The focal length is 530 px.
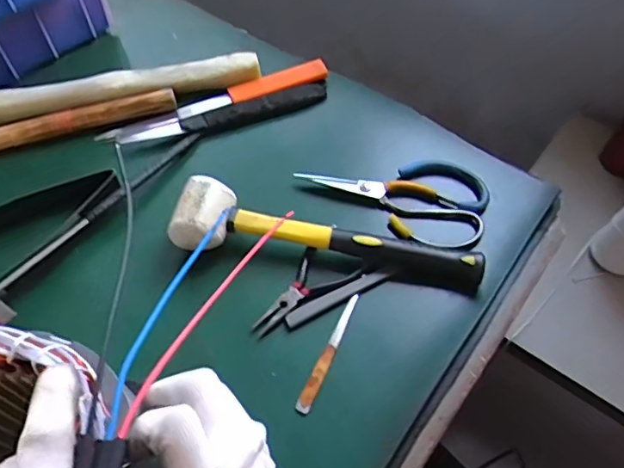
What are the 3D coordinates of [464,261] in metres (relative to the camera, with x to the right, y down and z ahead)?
(0.138, 0.025, 0.477)

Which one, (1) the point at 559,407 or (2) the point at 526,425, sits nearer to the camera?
(1) the point at 559,407

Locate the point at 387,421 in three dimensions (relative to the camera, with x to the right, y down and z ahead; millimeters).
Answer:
(61, 150, 422)

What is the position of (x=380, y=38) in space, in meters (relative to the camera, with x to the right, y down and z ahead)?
(0.127, -0.361, 0.978)

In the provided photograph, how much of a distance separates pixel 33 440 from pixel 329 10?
39.63 inches

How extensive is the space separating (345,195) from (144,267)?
0.696ft

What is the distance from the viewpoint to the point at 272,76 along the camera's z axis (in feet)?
2.179

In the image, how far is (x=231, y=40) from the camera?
696 millimetres

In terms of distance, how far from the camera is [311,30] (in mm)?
1118

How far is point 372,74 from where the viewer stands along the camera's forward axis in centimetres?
105.4

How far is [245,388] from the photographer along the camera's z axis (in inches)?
17.00

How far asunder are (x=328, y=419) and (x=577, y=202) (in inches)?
25.75

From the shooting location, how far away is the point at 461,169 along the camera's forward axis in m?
0.579

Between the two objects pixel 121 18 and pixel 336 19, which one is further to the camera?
pixel 336 19

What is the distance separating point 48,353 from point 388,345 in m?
0.280

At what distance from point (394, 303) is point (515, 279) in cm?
12.0

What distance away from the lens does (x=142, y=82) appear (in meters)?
0.613

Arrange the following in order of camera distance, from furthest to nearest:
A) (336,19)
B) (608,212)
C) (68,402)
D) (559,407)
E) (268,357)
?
(336,19) > (608,212) > (559,407) > (268,357) > (68,402)

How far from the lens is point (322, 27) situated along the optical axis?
1.098 m

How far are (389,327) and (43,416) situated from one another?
31.2 centimetres

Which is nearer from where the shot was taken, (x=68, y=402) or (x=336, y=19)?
(x=68, y=402)

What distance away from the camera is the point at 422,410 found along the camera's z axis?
43.4 centimetres

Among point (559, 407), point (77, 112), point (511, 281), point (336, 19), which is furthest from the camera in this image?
point (336, 19)
